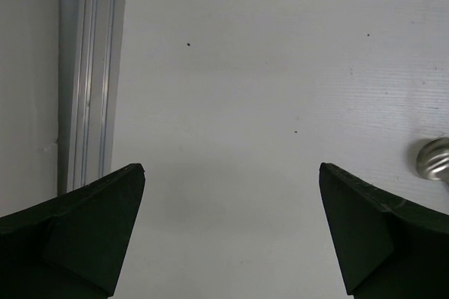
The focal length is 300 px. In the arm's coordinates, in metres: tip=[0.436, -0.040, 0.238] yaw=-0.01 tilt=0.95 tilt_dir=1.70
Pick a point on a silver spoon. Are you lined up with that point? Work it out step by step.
Silver spoon: pixel (439, 157)
Spot straight below the gripper: (272, 157)
Gap right in the image: about 0.179 m
Gap up in the image: about 0.000 m
Image right, in the arm's axes = (cos(yaw), sin(yaw)) = (cos(-0.01), sin(-0.01)) = (1.000, -0.010)
Image up, in the arm's axes = (-sin(yaw), cos(yaw)) = (0.010, 1.000)
Move = gap right * image right + gap up * image up = 0.179 * (1.000, -0.010) + 0.000 * (0.010, 1.000) = (0.179, -0.002) m
Goal = tip + move = (0.436, -0.040) + (0.179, -0.002) = (0.615, -0.042) m
Distance to move = sqrt(0.179^2 + (-0.002)^2) = 0.179 m
Lined up (within 0.02 m)? 0.179 >= 0.02, so no
